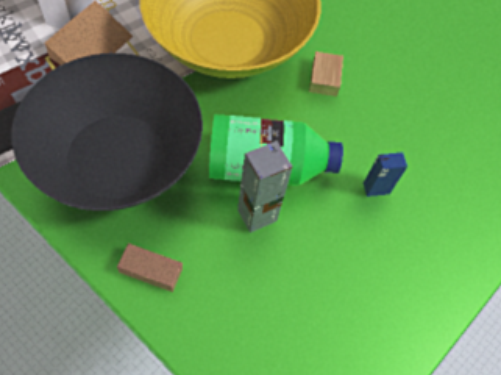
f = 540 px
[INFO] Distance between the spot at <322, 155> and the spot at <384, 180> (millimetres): 65 millimeters
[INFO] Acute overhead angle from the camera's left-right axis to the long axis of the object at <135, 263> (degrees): 19 deg
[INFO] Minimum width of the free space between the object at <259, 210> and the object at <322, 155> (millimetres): 5 millimeters
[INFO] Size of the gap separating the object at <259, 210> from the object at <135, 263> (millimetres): 72 millimeters
